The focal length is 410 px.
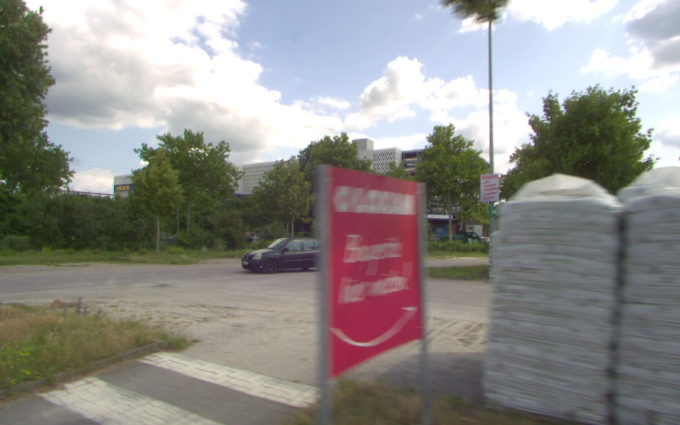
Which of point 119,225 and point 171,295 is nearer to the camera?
point 171,295

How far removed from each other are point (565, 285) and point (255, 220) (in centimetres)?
7187

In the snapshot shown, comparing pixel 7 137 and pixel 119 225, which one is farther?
pixel 119 225

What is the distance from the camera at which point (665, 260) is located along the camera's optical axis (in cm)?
261

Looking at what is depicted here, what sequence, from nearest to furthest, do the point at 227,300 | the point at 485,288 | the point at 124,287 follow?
the point at 227,300 < the point at 124,287 < the point at 485,288

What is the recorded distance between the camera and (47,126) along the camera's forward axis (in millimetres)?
6773

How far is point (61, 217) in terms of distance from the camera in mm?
26869

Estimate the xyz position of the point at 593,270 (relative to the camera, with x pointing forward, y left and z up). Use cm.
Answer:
(285, -173, -38)

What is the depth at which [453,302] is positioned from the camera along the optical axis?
9724mm

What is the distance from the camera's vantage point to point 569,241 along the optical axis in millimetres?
2946

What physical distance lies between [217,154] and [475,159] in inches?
1132

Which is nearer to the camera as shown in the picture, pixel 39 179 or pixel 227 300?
pixel 227 300

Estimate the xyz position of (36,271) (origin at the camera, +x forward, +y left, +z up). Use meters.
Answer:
(15.16, 11.28, -2.10)

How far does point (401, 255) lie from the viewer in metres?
2.53

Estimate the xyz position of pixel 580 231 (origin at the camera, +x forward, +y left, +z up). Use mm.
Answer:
(2919, -1671, -127)

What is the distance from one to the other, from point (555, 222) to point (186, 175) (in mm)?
39176

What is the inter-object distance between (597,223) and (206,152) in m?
36.6

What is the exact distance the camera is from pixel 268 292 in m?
10.8

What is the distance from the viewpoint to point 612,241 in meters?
2.83

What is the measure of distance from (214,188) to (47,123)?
3119 centimetres

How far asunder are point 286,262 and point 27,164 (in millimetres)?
27063

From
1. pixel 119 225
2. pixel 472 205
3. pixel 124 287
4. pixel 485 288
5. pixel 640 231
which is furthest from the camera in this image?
pixel 472 205

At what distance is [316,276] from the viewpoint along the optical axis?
15.5 meters
